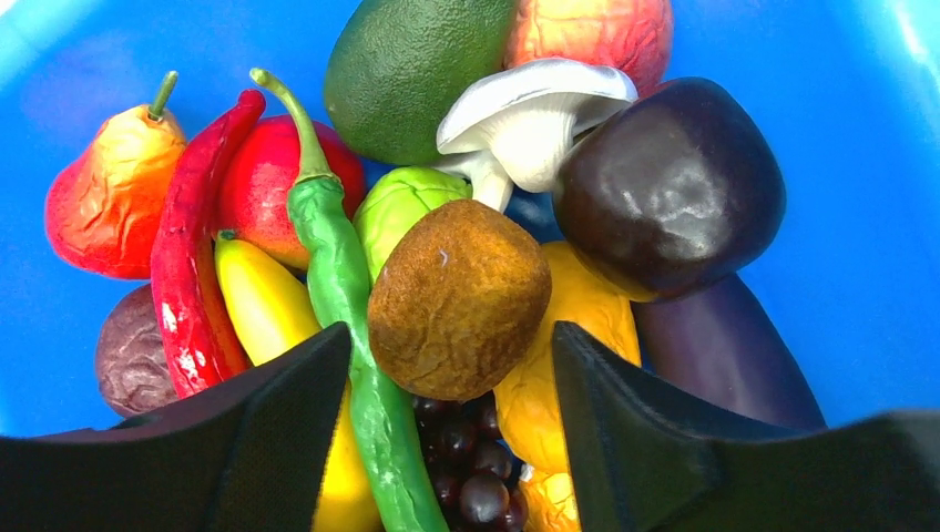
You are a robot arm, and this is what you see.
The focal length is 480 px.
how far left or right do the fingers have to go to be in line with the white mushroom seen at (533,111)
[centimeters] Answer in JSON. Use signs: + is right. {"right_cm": 2.5}
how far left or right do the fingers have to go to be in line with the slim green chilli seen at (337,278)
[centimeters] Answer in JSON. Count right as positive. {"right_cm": -4.2}
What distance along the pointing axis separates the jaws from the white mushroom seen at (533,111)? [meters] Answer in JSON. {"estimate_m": 0.041}
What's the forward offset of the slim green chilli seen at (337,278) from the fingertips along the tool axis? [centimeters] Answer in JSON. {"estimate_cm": 2.8}
